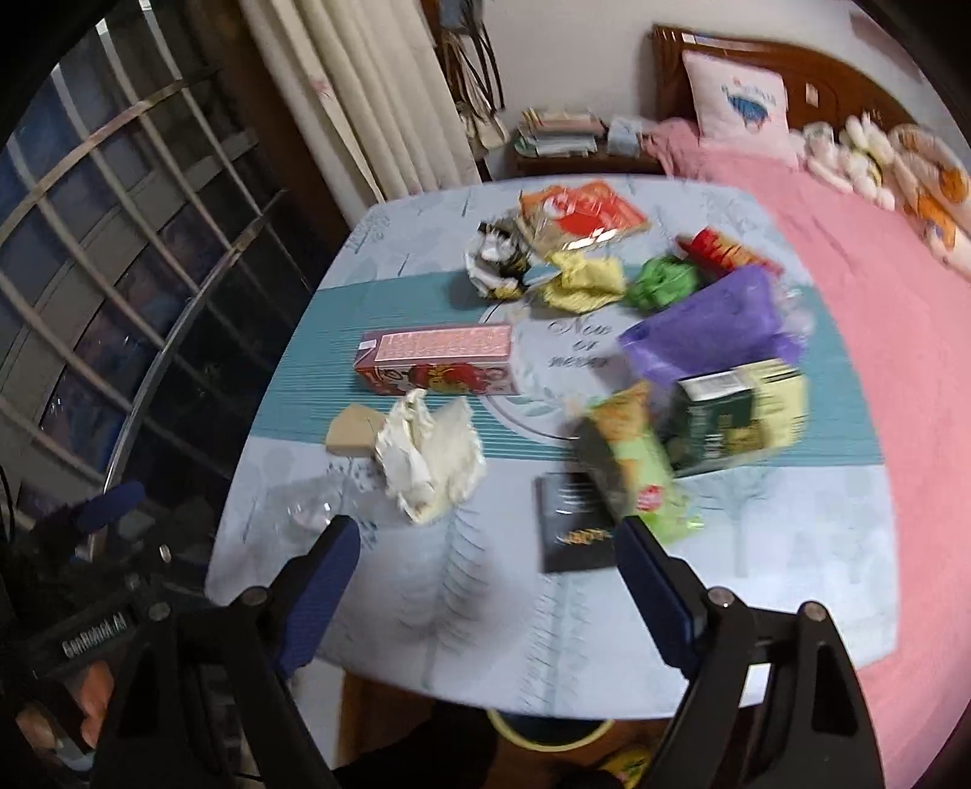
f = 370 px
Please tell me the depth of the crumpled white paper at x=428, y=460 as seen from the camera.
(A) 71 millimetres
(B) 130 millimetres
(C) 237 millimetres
C

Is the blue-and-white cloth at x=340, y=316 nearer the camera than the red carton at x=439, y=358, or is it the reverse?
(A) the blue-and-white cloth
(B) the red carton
B

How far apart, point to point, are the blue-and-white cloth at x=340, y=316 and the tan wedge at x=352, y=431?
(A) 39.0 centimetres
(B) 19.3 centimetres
B

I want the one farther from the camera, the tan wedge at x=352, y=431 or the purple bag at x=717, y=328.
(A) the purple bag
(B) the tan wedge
B

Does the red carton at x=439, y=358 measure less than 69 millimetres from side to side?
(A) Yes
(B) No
A

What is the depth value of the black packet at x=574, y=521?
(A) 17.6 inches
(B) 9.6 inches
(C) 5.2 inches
B

